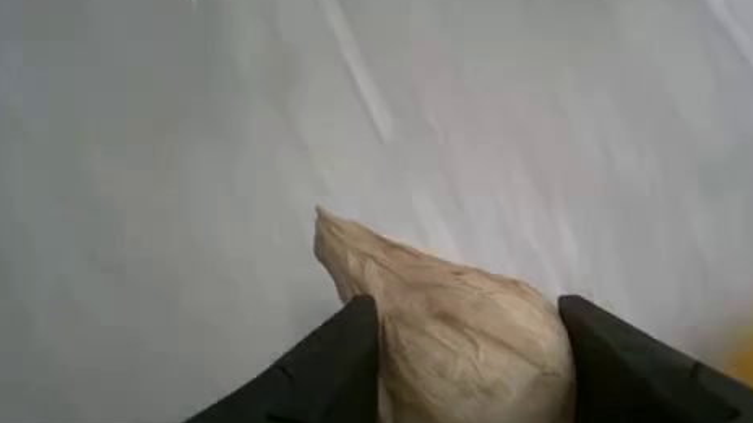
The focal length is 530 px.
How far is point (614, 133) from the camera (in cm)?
21.2
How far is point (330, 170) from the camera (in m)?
0.191
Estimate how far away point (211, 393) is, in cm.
16.1
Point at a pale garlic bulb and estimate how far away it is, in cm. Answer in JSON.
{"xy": [451, 349], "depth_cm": 9.1}
